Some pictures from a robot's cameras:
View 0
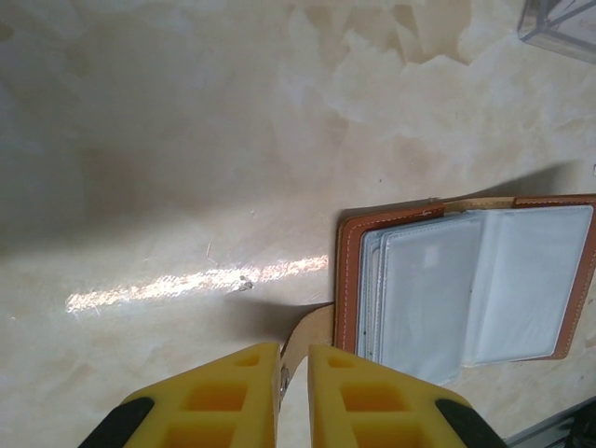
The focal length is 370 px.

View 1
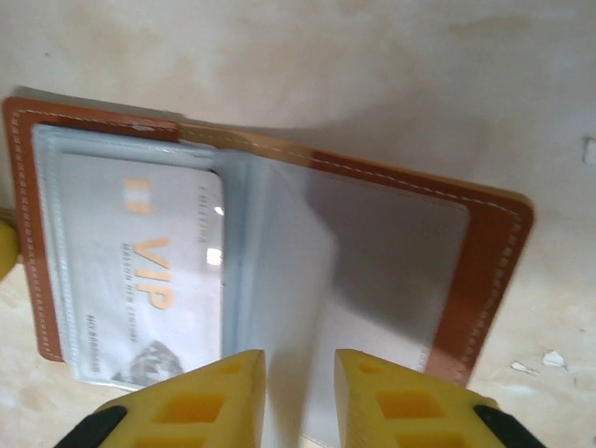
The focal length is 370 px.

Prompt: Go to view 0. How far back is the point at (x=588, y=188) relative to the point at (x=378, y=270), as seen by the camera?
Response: 6.4 cm

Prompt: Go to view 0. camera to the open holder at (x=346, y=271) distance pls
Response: 16.0 cm

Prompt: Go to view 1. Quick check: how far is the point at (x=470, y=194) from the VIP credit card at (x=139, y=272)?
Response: 10.9 cm

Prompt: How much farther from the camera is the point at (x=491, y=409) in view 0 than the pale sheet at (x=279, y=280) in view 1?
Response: 15.0 cm

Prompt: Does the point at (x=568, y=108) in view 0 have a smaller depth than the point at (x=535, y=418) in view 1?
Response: no

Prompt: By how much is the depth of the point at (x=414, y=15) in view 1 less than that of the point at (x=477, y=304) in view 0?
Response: 9.7 cm

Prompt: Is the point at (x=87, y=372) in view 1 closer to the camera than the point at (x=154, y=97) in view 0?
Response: no

